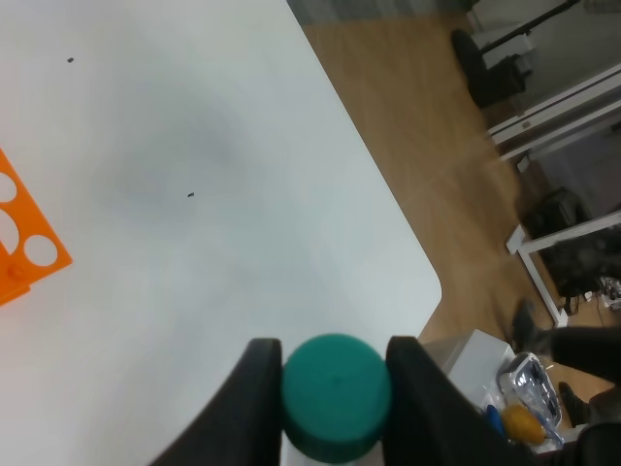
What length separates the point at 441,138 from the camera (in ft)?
10.454

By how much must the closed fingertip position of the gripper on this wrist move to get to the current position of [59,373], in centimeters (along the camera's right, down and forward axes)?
(-14.6, 4.6, 20.6)

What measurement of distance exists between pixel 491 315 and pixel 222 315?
100.77 inches

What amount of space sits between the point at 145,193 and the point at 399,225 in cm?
37.5

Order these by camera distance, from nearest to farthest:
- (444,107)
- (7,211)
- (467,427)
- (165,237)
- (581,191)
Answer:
(467,427) < (7,211) < (165,237) < (444,107) < (581,191)

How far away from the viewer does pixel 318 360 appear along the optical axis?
110mm

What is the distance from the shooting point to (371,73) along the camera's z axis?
277.1 cm

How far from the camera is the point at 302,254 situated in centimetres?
54.6

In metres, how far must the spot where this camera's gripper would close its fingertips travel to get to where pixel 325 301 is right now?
0.426

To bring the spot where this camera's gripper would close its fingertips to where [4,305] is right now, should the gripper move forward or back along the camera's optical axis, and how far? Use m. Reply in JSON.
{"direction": "forward", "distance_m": 0.197}

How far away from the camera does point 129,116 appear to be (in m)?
0.441

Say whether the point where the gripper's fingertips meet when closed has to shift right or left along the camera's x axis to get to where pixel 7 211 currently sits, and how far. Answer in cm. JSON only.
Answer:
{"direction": "left", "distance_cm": 14.6}

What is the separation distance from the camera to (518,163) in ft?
13.442

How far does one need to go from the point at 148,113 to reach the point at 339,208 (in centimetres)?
23.8

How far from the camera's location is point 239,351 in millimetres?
441

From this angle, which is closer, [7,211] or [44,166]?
[7,211]

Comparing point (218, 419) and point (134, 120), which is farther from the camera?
point (134, 120)

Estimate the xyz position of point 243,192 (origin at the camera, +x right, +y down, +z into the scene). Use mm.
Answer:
(-64, -39, 513)

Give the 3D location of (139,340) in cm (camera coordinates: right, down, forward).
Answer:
(-11.3, 6.6, 37.7)

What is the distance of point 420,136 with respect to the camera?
2.954 meters

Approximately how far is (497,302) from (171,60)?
267.4cm

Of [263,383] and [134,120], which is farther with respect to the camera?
[134,120]

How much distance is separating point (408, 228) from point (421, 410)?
0.659 m

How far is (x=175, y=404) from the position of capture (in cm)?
38.0

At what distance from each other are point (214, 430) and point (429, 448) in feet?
0.101

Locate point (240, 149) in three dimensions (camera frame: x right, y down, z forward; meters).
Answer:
(-0.069, -0.080, 0.533)

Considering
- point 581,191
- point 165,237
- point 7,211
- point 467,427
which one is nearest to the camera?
point 467,427
